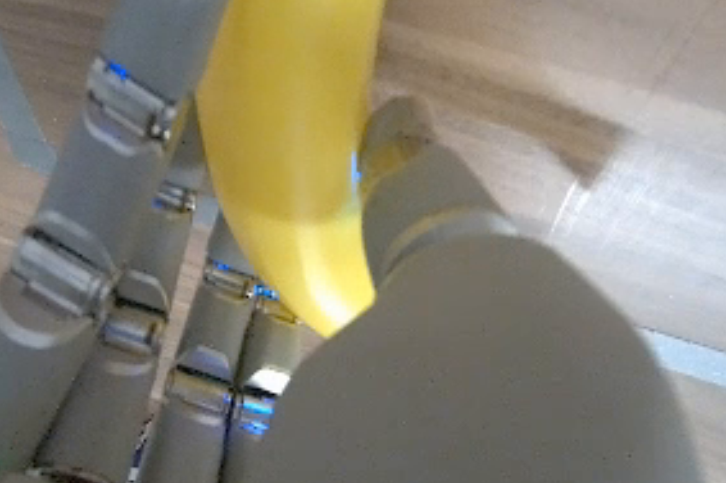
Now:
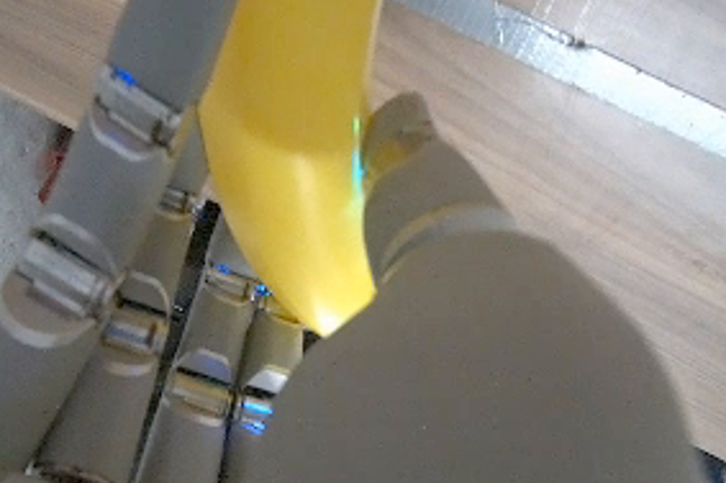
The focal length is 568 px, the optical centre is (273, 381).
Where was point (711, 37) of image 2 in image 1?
[724, 305]
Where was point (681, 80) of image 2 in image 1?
[699, 337]
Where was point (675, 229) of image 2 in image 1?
[722, 453]
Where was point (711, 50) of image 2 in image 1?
out of view
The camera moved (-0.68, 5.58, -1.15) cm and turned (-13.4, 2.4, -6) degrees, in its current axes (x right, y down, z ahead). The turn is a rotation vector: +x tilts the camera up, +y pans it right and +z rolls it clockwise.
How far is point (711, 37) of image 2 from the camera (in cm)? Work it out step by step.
Same point in image 1: (724, 305)
Lens distortion: small, but non-square pixels can throw off triangulation
Depth by eye ≈ 18.7 cm
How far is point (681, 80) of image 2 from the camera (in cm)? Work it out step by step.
Same point in image 1: (699, 337)
Lens distortion: small, but non-square pixels can throw off triangulation
Depth by eye ≈ 20.5 cm
